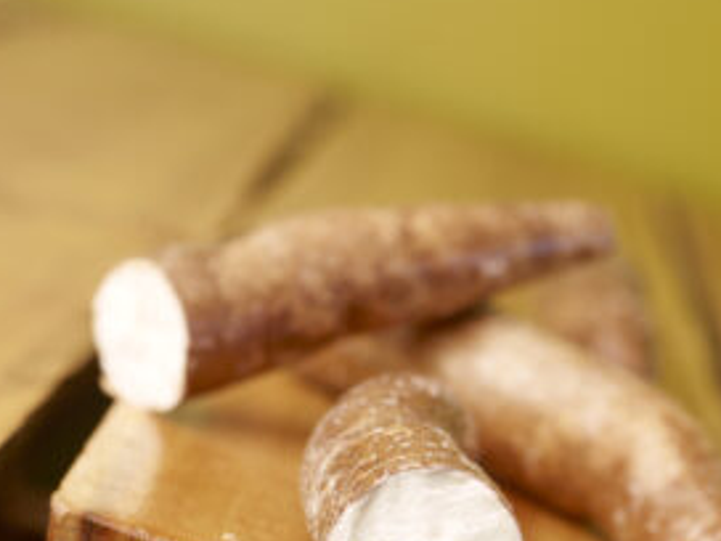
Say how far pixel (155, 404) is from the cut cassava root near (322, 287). Looks like 6.6 cm.
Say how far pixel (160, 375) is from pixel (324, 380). Looks like 8.0 cm.
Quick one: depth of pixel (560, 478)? About 56.9 cm from the camera.
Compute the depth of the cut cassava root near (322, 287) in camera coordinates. Around 55.7 cm.
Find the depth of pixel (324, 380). 59.8 cm, roughly.
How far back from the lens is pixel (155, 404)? Pixel (155, 404) sits about 53.8 cm away.
